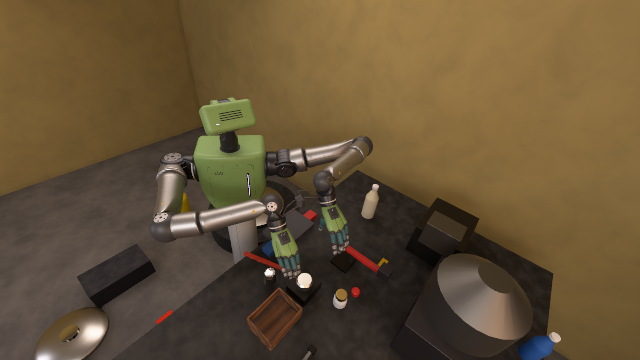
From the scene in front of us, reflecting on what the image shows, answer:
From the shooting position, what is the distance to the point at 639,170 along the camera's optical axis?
1203mm

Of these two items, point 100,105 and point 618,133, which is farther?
point 100,105

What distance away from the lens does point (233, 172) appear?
1083 millimetres

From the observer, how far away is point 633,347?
154.2 centimetres

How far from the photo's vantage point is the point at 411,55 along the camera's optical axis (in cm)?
159.9

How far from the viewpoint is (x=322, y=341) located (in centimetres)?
98.9

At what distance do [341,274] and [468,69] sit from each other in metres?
1.278

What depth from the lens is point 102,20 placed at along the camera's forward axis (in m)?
2.453

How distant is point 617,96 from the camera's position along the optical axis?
114.5 centimetres

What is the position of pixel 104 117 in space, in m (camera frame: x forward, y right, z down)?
(2.814, -2.288, -0.663)

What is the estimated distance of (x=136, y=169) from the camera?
9.612 ft

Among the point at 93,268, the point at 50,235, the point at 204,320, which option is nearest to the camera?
the point at 204,320

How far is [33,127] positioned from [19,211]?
0.765m

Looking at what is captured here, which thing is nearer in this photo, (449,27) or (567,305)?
(449,27)

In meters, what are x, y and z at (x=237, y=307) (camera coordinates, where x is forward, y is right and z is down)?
(1.055, -0.328, 0.508)

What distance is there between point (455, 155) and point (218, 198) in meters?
1.439

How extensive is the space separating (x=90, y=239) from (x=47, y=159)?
1117mm

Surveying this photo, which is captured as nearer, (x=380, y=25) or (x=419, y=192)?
(x=380, y=25)

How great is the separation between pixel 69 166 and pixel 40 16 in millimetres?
1384

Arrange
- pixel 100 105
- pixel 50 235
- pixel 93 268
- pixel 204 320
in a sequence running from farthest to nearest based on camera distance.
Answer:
pixel 100 105 → pixel 50 235 → pixel 93 268 → pixel 204 320

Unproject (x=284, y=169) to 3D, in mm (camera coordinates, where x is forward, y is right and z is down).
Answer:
(1142, -153, -45)

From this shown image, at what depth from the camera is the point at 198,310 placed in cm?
103.3

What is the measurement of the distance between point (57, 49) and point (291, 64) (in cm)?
206.1
